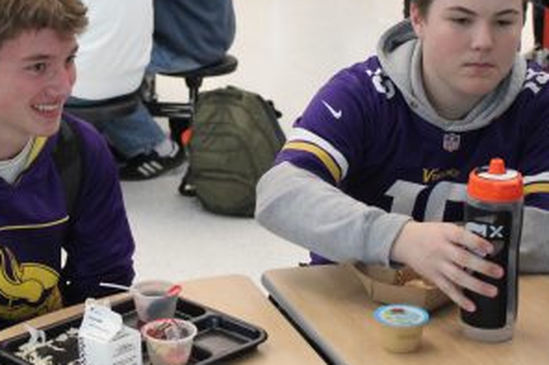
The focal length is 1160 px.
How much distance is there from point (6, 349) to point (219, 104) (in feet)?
8.77

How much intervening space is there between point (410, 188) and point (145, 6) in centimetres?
237

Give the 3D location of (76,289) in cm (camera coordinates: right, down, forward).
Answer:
(-36, 19, 211)

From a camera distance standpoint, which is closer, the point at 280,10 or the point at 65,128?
the point at 65,128

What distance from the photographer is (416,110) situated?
208cm

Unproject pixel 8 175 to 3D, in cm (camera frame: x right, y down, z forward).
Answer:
(-44, -1, 192)

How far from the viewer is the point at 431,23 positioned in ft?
6.65

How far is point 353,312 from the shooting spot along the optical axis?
68.5 inches

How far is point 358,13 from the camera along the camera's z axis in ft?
25.1

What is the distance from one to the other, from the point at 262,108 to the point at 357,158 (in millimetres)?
2165

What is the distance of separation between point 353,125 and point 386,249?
366 mm

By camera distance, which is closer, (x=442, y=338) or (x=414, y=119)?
(x=442, y=338)

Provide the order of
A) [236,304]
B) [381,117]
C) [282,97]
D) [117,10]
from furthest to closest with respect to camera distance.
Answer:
[282,97] > [117,10] > [381,117] > [236,304]

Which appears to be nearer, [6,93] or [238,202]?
[6,93]

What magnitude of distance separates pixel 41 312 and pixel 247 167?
7.12ft

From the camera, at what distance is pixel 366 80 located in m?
2.09

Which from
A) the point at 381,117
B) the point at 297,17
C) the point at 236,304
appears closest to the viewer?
the point at 236,304

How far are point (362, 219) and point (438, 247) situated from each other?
20cm

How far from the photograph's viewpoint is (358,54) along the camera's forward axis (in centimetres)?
653

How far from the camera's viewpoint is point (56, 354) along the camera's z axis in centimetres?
160

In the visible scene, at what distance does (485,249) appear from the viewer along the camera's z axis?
5.14 ft

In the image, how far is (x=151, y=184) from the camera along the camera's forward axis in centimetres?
458

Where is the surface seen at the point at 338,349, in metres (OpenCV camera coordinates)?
(0.09, 0.23, 1.62)
